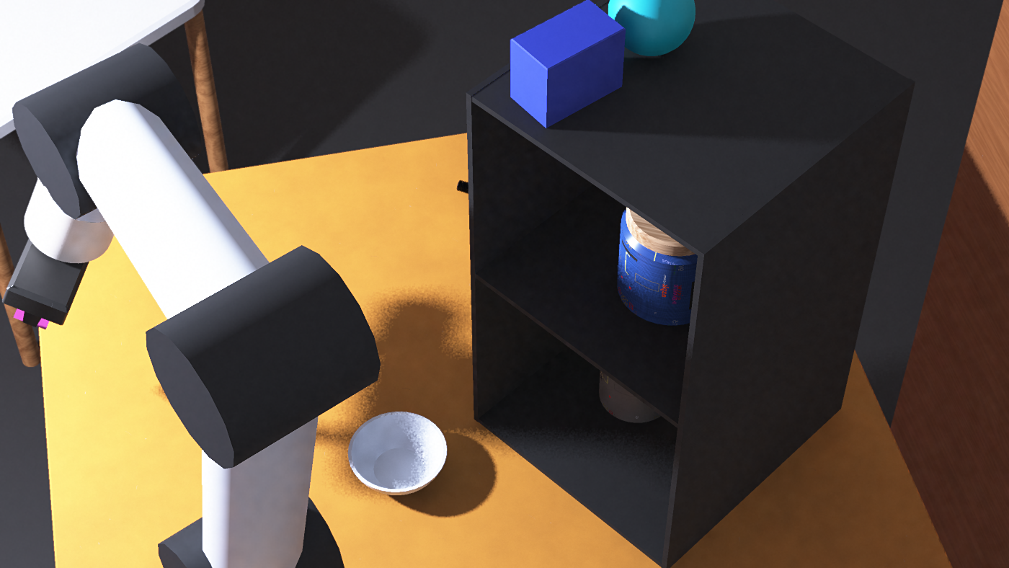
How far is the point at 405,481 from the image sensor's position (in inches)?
64.63

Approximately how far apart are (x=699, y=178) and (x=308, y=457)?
0.35 metres

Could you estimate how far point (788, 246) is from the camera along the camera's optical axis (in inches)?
54.40

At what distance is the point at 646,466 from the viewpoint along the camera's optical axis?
5.415 ft

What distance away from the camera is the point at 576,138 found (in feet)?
4.43

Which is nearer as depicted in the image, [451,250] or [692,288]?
[692,288]

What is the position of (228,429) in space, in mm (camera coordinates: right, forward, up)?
(-167, 1103, -88)

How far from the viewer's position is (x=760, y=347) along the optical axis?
4.772 ft

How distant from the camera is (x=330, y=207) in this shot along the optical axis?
187.0cm

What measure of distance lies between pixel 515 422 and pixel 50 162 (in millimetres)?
502

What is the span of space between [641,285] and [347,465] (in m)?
0.36

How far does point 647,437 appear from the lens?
1672 millimetres

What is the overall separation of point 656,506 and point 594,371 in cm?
16.1

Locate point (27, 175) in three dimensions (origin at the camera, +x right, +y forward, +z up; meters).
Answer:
(-0.764, 2.918, 0.174)

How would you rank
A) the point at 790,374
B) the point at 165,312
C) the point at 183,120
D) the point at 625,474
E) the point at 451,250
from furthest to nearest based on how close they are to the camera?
1. the point at 451,250
2. the point at 625,474
3. the point at 790,374
4. the point at 183,120
5. the point at 165,312

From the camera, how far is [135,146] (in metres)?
1.34

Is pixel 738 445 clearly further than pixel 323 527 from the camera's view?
Yes
